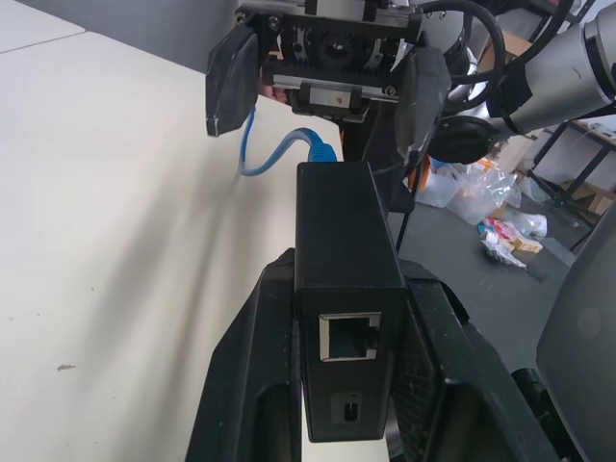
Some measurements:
[INFO] true width of the small black box at x=351, y=303: 0.8 in.
[INFO] length of the small black box at x=351, y=303: 2.7 in.
[INFO] the small black box at x=351, y=303 distance from viewpoint: 2.6 in.
